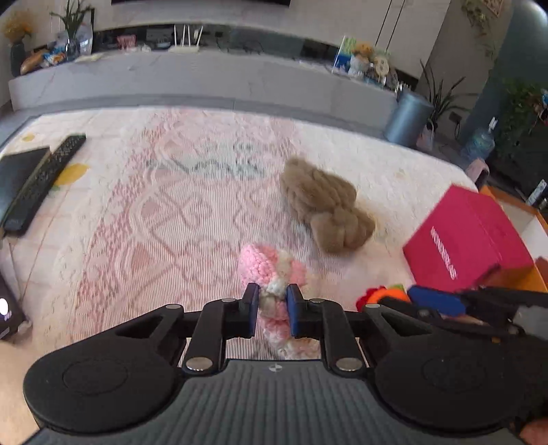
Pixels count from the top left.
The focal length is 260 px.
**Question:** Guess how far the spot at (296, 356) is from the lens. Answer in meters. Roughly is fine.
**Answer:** 0.14 m

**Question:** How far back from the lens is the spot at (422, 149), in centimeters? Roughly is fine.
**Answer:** 165 cm

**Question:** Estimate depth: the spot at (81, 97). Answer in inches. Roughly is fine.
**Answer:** 51 in

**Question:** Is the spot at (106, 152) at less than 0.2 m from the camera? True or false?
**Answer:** False

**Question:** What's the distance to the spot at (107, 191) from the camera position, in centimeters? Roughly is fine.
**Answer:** 28 cm

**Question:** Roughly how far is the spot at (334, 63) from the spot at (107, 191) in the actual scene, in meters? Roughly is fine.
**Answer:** 1.85 m

